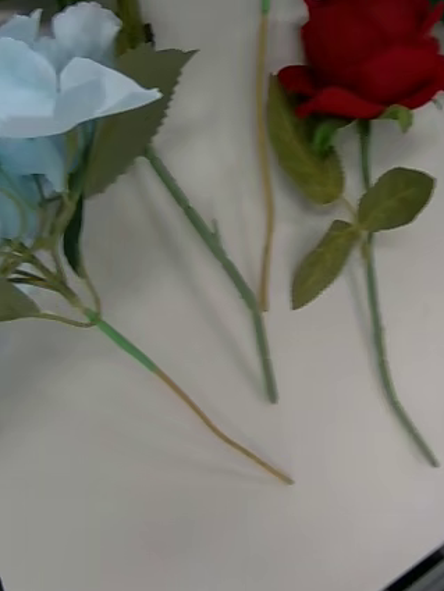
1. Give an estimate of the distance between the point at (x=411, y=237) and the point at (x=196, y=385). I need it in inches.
about 6.9 inches
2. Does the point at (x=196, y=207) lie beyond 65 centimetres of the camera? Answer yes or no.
no
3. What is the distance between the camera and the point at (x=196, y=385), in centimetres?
about 31.1 centimetres
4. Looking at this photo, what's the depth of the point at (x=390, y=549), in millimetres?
about 374 millimetres
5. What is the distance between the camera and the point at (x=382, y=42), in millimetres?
about 270 millimetres
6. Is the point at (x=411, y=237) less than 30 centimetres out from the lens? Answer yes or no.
no
